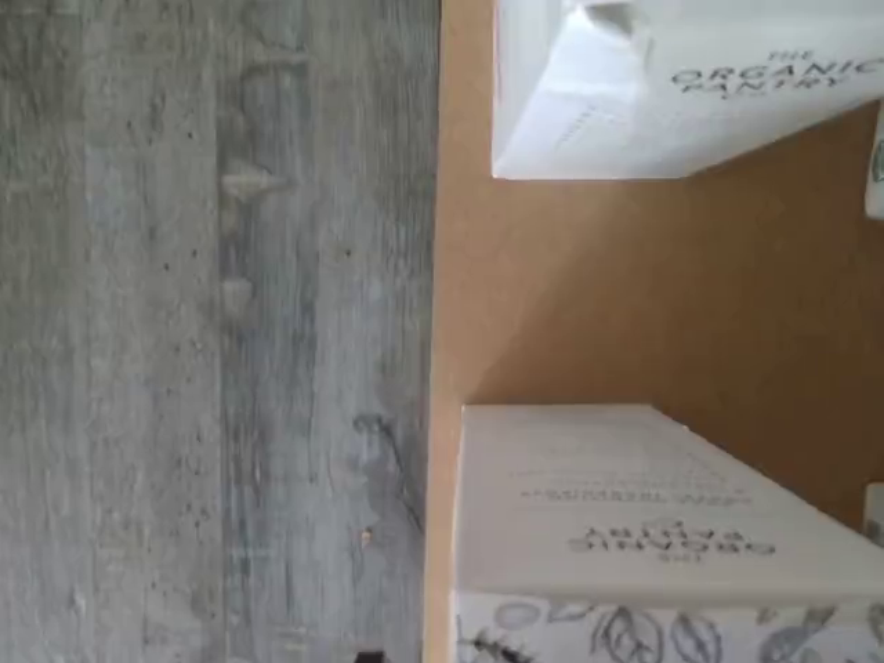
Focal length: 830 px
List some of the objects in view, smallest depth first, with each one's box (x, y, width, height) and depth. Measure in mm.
1. white cardboard box: [452, 406, 432, 257], 132 mm
2. white cardboard box: [492, 0, 392, 180], 138 mm

